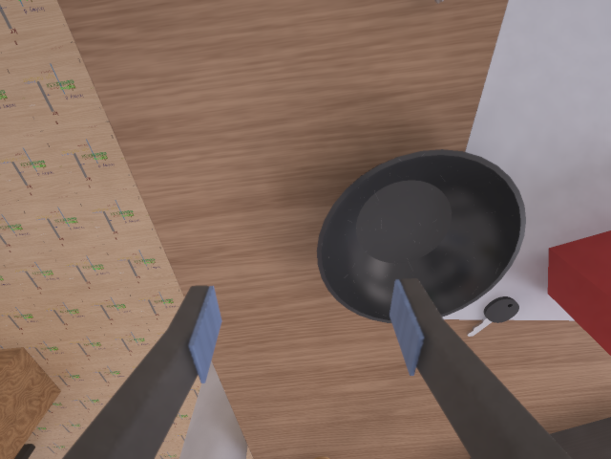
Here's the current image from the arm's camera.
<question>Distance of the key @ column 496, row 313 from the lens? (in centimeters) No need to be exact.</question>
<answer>28 centimeters</answer>
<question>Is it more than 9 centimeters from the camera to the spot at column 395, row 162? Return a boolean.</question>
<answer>True</answer>
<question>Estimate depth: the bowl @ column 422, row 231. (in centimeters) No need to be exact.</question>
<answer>23 centimeters</answer>
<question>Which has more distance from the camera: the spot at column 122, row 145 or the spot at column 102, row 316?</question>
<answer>The spot at column 102, row 316</answer>
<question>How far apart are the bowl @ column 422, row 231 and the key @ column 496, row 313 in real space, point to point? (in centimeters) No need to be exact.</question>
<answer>12 centimeters</answer>
